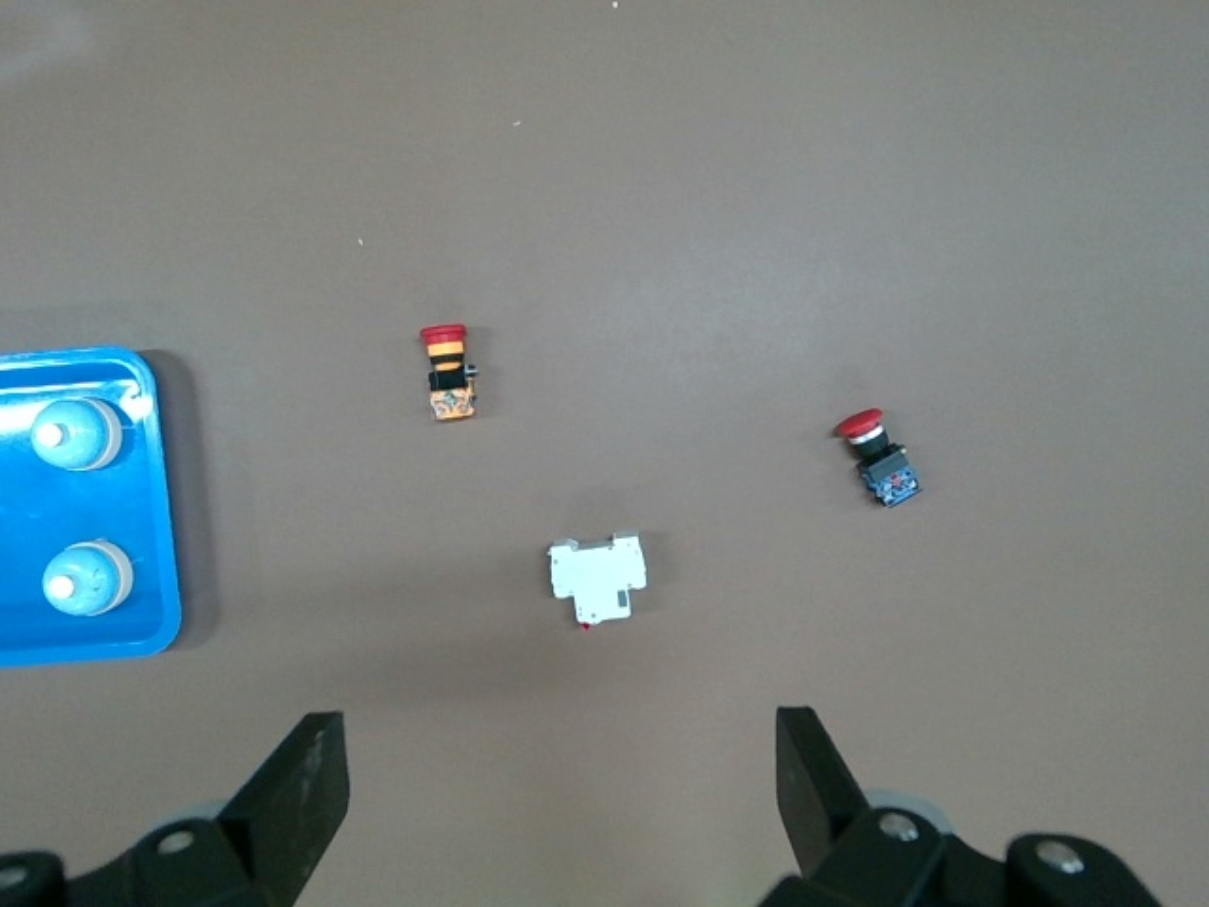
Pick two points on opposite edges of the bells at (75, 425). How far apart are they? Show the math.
Actual size ≈ 6.1 cm
Opposite edges: (75, 399), (75, 471)
Size in the image = 471 - 399 = 72 px
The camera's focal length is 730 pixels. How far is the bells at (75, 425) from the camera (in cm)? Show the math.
Depth = focal length * actual size / size in the image = 730 * 6.1 / 72 = 61.8 cm
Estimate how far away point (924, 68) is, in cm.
59.9
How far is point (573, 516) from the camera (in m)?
0.633
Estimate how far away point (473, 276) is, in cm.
62.0
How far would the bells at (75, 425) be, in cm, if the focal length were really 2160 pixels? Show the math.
Depth = focal length * actual size / size in the image = 2160 * 6.1 / 72 = 183.0 cm
